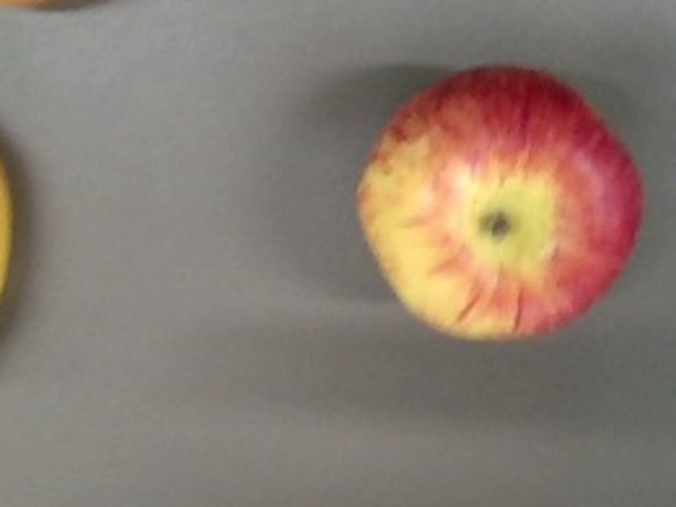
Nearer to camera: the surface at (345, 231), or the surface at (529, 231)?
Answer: The surface at (529, 231).
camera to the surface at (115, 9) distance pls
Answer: Approx. 12.1 inches.
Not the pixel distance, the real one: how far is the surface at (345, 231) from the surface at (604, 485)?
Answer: Approx. 4.9 inches.
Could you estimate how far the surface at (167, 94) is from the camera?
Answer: Approx. 12.3 inches.
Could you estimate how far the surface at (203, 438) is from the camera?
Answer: Approx. 13.3 inches.
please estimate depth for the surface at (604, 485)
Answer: Approx. 13.5 inches.
